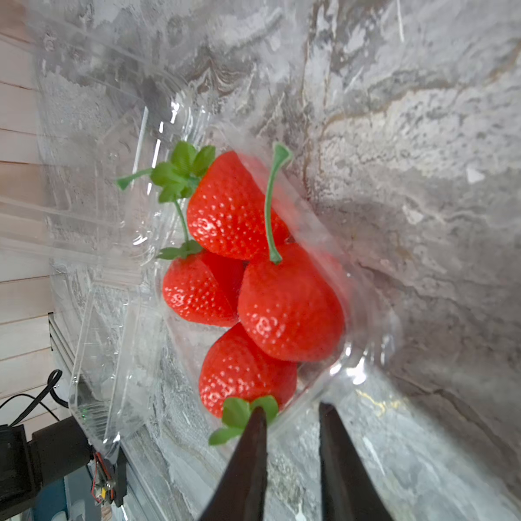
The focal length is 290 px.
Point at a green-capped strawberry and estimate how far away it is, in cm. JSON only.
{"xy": [227, 225], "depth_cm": 11.1}
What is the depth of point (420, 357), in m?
0.098
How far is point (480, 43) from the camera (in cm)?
7.9
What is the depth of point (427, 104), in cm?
8.9
